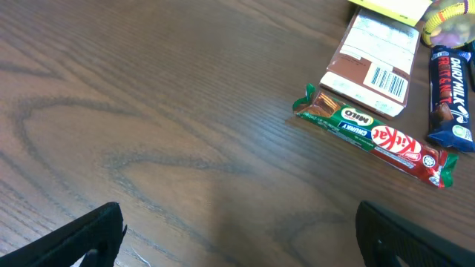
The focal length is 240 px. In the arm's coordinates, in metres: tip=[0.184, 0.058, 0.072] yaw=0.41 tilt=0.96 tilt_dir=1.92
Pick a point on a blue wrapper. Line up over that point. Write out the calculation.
Blue wrapper: at (450, 133)
Going straight down, the gripper lands at: (223, 243)
Gap right in the image ≈ 0.195 m
Gap up in the image ≈ 0.089 m
Image right, in the arm's axes = (cos(yaw), sin(yaw)) = (cos(0.41), sin(0.41)) = (0.917, 0.399)
Image up, in the arm's axes = (-sin(yaw), cos(yaw)) = (-0.399, 0.917)
Move = gap right × image right + gap up × image up = 0.195 × (0.917, 0.399) + 0.089 × (-0.399, 0.917) = (0.143, 0.159) m
New position = tip + move = (0.184, 0.058) + (0.143, 0.159) = (0.327, 0.217) m
Length of the move = √(0.143² + 0.159²) = 0.214 m
Already lined up (within 0.02 m)? 0.214 ≥ 0.02, so no
